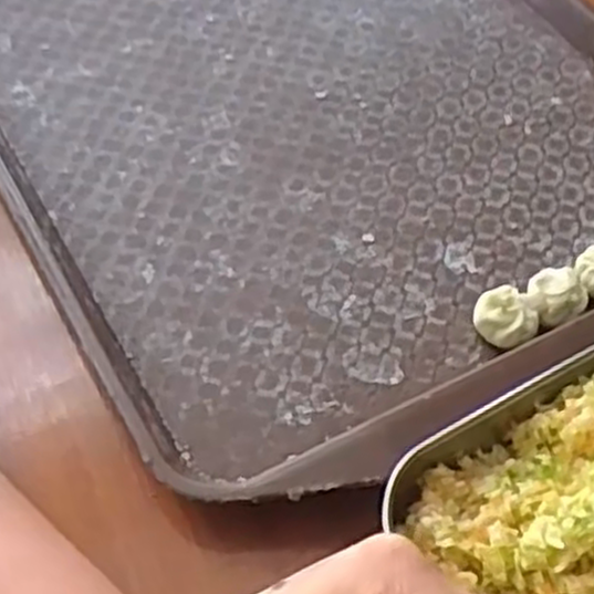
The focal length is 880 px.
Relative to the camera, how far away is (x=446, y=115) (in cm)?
43.4

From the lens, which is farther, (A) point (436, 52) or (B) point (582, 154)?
(A) point (436, 52)

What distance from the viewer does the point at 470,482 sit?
10.63 inches

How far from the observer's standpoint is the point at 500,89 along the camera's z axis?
1.466 ft

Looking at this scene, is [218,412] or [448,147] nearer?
[218,412]

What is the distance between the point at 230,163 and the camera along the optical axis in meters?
0.42

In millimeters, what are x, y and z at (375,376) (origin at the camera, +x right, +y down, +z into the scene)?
(30, 31, 337)

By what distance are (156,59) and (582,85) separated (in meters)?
0.21

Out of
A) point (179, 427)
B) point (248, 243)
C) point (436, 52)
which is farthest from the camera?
point (436, 52)

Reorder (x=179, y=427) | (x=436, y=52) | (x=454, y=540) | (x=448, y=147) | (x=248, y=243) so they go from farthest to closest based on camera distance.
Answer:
(x=436, y=52) → (x=448, y=147) → (x=248, y=243) → (x=179, y=427) → (x=454, y=540)

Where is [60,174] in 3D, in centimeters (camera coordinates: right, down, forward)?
(-10.2, -5.2, 41.3)

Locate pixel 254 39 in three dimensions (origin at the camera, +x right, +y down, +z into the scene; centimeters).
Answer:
(-2.0, -13.1, 47.7)

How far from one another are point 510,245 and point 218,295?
0.414ft

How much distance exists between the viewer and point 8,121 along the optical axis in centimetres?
43.5

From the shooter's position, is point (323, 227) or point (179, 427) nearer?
point (179, 427)

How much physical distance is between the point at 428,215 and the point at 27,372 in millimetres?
178

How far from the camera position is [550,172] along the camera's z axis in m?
0.41

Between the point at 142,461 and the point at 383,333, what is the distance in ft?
0.35

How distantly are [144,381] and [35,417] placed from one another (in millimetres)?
42

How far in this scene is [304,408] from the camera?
1.074 ft

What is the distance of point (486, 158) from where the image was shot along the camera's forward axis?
415 millimetres

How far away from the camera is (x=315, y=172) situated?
408mm

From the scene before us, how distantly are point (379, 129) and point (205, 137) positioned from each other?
3.21 inches
